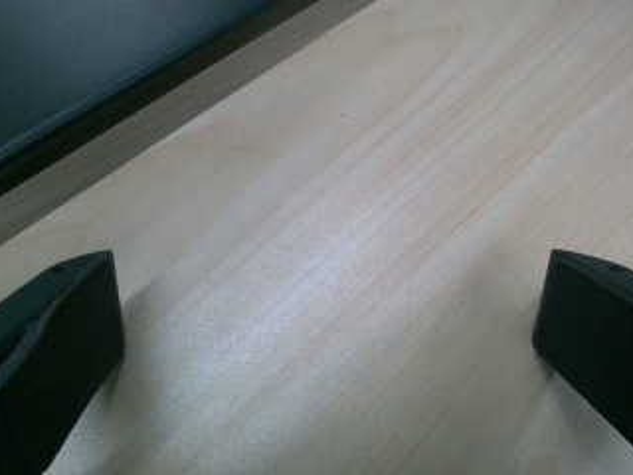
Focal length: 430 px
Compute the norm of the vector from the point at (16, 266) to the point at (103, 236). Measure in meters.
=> ~0.023 meters
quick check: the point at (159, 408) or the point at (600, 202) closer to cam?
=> The point at (159, 408) is nearer.
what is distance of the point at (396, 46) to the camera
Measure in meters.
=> I'd say 0.171 meters.
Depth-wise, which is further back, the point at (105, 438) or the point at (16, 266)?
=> It's the point at (16, 266).
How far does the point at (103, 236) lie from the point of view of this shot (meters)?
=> Maybe 0.114 meters.
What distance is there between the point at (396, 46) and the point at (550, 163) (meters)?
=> It comes to 0.072 meters.
